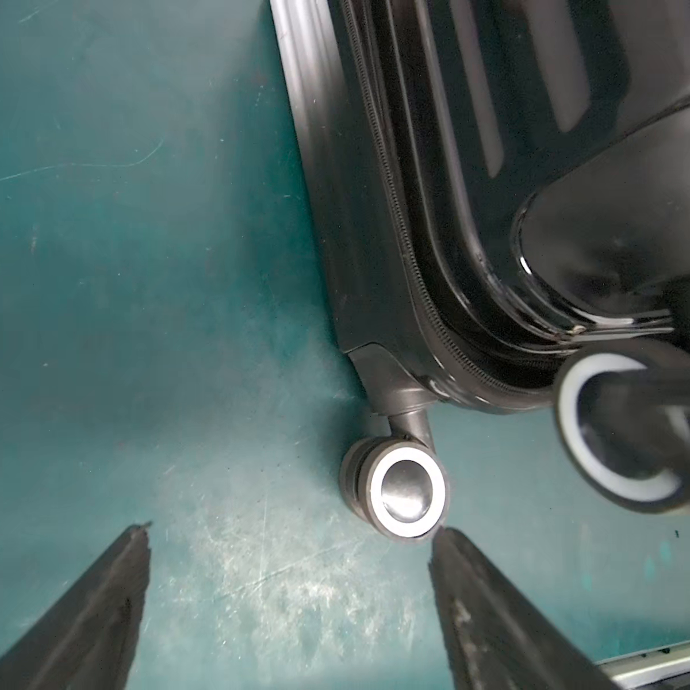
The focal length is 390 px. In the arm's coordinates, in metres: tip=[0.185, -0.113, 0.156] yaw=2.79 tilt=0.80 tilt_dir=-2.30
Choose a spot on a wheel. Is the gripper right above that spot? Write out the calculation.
Wheel: at (402, 491)
Going straight down, the gripper lands at: (204, 494)
Offset right in the picture ≈ 0.102 m
Offset up in the picture ≈ 0.002 m
Picture right, in the arm's axes = (cos(yaw), sin(yaw)) = (cos(2.79), sin(2.79)) = (-0.939, 0.344)
Picture up, in the arm's axes = (-sin(yaw), cos(yaw)) = (-0.344, -0.939)
Move = offset right × picture right + offset up × picture up = 0.102 × (-0.939, 0.344) + 0.002 × (-0.344, -0.939) = (-0.096, 0.033) m
Target = tip + move = (0.185, -0.113) + (-0.096, 0.033) = (0.089, -0.080) m
Distance to move = √((-0.096)² + 0.033²) = 0.102 m
Lined up (within 0.02 m)? 0.102 ≥ 0.02, so no
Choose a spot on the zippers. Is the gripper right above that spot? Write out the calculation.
Zippers: at (388, 178)
Going straight down, the gripper lands at: (204, 494)
Offset right in the picture ≈ 0.064 m
Offset up in the picture ≈ 0.145 m
Picture right, in the arm's axes = (cos(yaw), sin(yaw)) = (cos(2.79), sin(2.79)) = (-0.939, 0.344)
Picture up, in the arm's axes = (-sin(yaw), cos(yaw)) = (-0.344, -0.939)
Move = offset right × picture right + offset up × picture up = 0.064 × (-0.939, 0.344) + 0.145 × (-0.344, -0.939) = (-0.110, -0.114) m
Target = tip + move = (0.185, -0.113) + (-0.110, -0.114) = (0.075, -0.227) m
Distance to move = √((-0.110)² + (-0.114)²) = 0.158 m
Lined up (within 0.02 m)? 0.158 ≥ 0.02, so no
